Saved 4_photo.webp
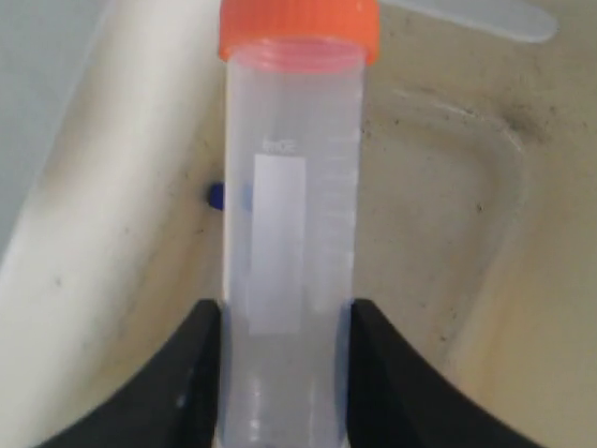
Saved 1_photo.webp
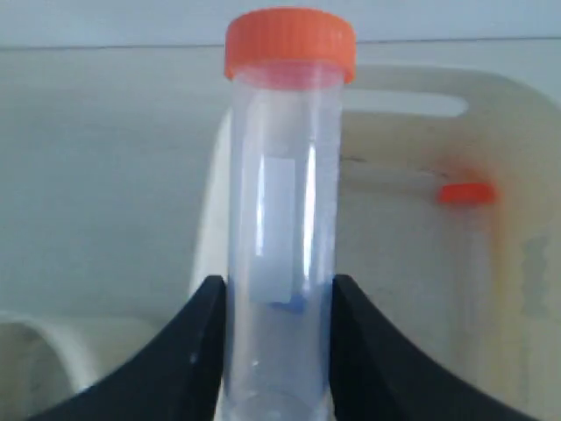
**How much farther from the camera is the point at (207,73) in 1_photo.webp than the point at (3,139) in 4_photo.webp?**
79 millimeters

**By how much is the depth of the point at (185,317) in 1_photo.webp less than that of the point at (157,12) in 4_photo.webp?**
73 millimeters

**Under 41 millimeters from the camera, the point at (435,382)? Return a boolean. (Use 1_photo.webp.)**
false

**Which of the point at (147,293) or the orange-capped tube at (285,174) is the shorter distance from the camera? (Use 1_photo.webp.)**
the orange-capped tube at (285,174)

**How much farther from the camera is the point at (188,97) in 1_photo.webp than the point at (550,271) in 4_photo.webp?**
151 millimeters

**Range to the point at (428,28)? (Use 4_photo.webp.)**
191 millimeters

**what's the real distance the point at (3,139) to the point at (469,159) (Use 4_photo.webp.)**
268 millimeters

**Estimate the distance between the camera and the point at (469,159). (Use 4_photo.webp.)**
263 millimeters

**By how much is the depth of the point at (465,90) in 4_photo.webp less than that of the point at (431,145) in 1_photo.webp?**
57 millimeters

